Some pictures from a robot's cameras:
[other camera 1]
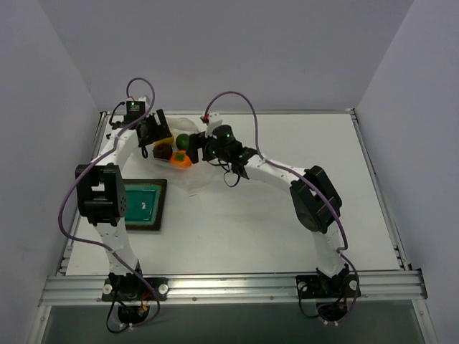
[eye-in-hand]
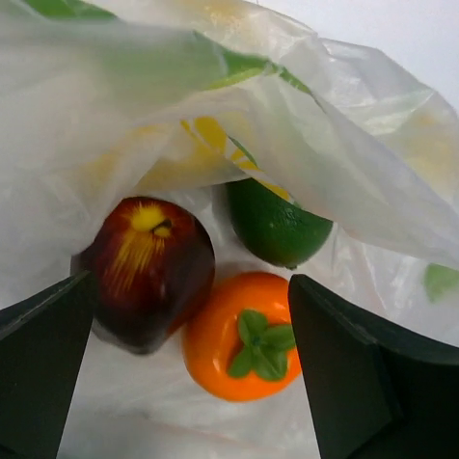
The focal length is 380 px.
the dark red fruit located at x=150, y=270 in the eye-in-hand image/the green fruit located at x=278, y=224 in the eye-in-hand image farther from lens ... green fruit
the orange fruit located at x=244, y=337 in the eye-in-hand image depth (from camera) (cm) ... 22
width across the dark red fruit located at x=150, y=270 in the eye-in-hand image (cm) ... 7
